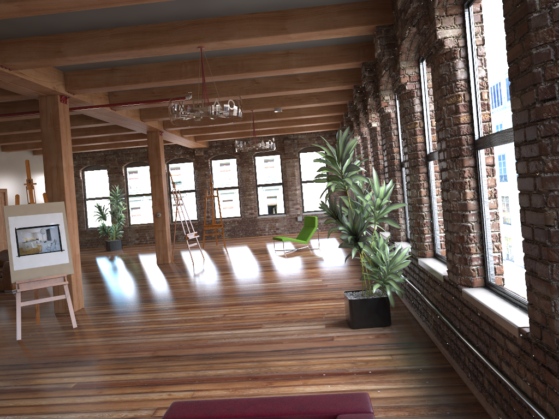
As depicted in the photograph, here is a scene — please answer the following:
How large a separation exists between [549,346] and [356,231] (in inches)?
111

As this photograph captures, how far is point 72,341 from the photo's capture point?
5338mm

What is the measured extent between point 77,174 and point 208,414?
1584 cm

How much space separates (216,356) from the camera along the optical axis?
4471mm

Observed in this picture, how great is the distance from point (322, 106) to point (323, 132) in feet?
15.7

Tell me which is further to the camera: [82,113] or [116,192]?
[116,192]

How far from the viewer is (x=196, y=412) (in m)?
2.00

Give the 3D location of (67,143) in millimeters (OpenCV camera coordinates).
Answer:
(-3061, -636, 6997)

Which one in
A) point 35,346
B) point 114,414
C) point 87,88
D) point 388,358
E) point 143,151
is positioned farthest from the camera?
point 143,151

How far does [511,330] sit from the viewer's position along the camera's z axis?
258 centimetres

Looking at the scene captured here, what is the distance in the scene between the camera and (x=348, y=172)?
16.0ft

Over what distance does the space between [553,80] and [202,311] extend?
16.9 feet

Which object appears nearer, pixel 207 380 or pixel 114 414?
pixel 114 414

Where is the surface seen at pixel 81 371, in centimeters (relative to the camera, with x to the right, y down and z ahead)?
(-178, 166, 435)

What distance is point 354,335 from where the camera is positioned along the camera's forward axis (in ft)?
15.6

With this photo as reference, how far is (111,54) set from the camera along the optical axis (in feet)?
17.5

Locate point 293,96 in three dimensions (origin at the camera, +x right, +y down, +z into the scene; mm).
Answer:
(284, -1788, 9509)

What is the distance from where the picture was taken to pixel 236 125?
41.2ft

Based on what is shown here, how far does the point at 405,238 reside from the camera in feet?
20.8

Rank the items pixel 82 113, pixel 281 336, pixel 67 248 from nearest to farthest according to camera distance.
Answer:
pixel 281 336 → pixel 67 248 → pixel 82 113

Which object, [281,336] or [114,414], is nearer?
[114,414]

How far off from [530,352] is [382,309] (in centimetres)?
265

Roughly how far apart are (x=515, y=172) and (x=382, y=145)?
199 inches
